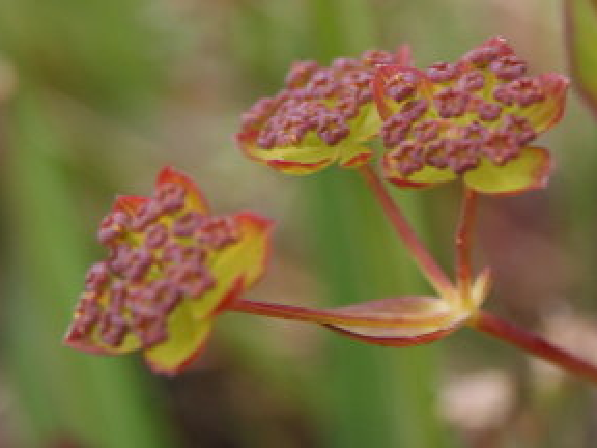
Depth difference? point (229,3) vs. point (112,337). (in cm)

roughly 8.6 cm

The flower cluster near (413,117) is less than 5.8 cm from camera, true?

nope

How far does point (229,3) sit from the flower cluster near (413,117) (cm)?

roughly 8.6 cm

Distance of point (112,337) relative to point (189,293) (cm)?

roughly 0.4 cm

